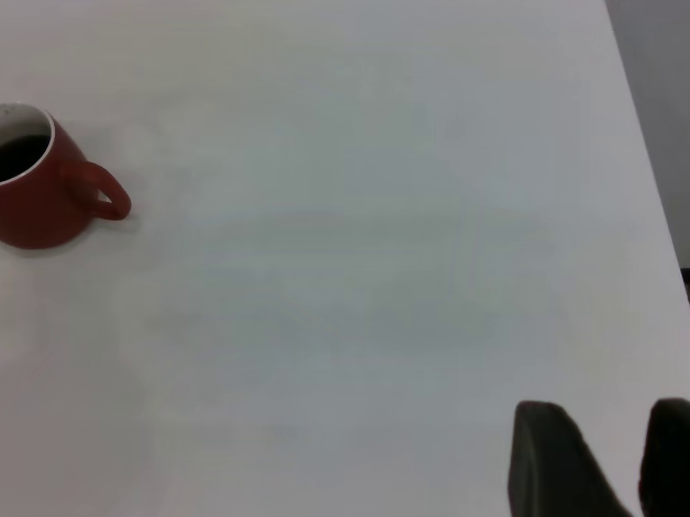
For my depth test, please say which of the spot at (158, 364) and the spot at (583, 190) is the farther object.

the spot at (583, 190)

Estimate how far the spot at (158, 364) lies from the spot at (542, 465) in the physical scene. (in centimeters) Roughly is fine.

42 cm

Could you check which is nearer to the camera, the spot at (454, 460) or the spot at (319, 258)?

the spot at (454, 460)

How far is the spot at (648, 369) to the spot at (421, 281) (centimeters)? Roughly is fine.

18 cm

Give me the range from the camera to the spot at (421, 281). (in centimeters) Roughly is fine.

52 cm

